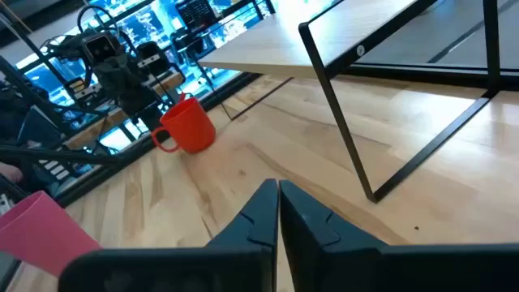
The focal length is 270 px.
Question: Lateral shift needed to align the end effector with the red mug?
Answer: 5.8 inches to the left.

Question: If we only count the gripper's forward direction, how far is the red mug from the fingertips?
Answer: The red mug is 15.5 inches ahead.

